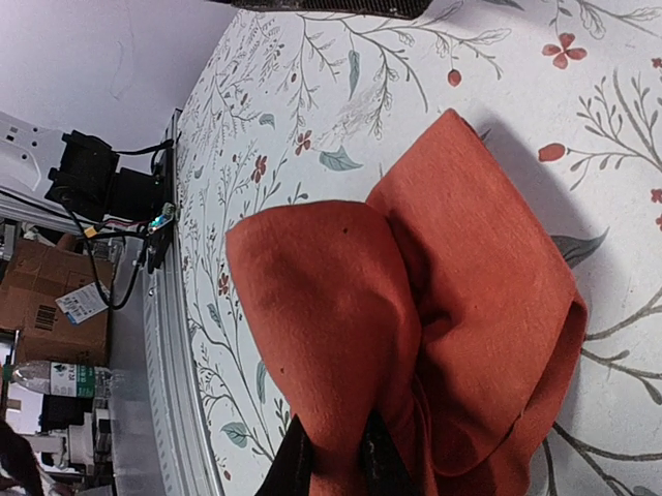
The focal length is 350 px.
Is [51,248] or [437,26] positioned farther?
[51,248]

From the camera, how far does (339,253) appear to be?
0.087 metres

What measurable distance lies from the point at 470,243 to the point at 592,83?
0.199 ft

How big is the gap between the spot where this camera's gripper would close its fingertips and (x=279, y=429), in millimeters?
66

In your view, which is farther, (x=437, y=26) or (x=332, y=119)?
(x=332, y=119)

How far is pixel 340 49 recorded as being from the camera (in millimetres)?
175

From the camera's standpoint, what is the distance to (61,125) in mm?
482

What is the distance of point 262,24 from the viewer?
300mm

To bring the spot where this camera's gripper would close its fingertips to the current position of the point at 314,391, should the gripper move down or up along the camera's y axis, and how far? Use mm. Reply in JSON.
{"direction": "up", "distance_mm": 19}

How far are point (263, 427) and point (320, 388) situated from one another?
10.3cm

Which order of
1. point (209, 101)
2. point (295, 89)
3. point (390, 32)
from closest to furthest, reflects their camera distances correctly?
point (390, 32) < point (295, 89) < point (209, 101)

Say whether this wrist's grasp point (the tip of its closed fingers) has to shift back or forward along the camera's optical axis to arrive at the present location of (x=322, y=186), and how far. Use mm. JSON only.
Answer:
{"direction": "forward", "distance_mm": 65}

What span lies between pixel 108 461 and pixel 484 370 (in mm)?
948

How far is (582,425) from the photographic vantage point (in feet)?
0.201

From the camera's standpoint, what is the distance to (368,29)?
0.525 ft

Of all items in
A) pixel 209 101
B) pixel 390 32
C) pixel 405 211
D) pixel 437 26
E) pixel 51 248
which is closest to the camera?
pixel 405 211

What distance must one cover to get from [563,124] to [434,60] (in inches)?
2.43

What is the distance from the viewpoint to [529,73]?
0.295 feet

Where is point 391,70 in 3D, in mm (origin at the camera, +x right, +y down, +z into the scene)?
(26, -76, 139)

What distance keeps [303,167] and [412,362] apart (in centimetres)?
11.8

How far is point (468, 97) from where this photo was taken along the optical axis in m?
0.107

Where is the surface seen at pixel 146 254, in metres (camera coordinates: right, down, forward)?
(-0.260, 0.013, 0.446)

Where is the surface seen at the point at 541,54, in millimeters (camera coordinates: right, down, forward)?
(66, -61, 87)

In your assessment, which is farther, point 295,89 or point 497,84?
point 295,89

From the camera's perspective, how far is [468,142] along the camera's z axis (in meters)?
0.083

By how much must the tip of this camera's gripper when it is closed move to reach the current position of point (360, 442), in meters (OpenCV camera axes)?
(0.005, -0.006, -0.020)

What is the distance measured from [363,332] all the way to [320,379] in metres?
0.015
